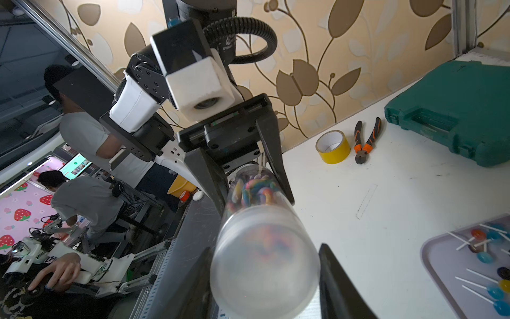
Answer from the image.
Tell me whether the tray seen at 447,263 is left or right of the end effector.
right
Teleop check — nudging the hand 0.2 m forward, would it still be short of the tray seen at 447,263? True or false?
false
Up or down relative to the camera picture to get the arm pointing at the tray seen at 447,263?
down
